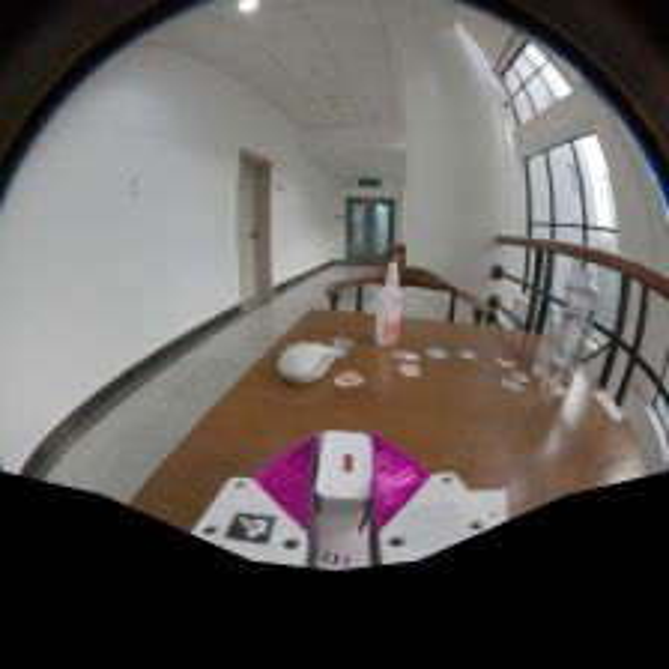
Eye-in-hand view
Locate the long wooden table with one point.
(449,419)

